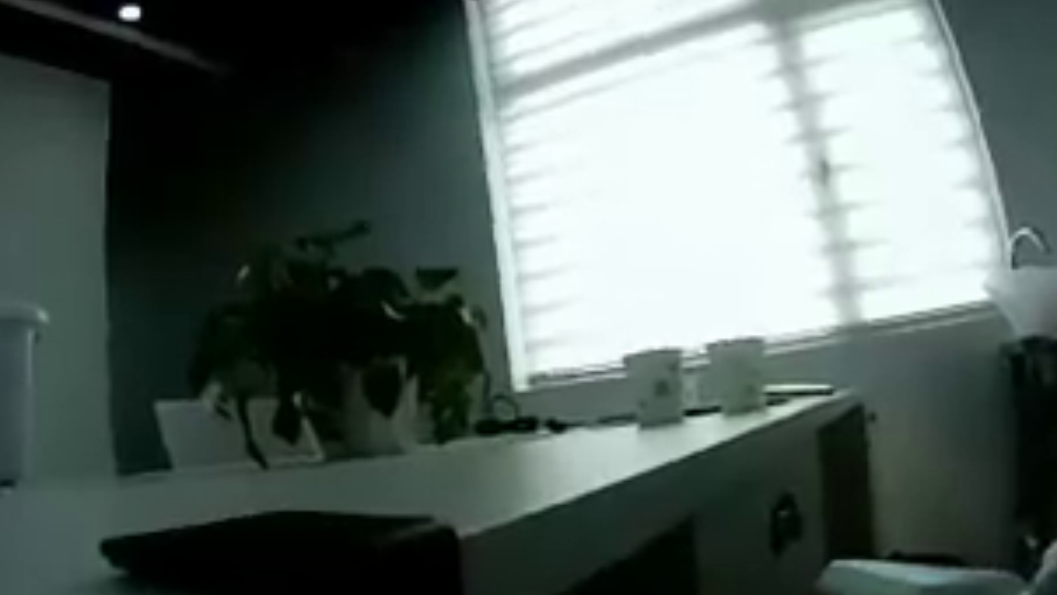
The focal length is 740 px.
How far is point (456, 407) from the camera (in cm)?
107.0
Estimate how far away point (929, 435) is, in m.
1.809
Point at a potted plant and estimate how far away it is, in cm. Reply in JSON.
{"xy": [355, 351], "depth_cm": 99.0}
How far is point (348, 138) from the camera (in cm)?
329.7
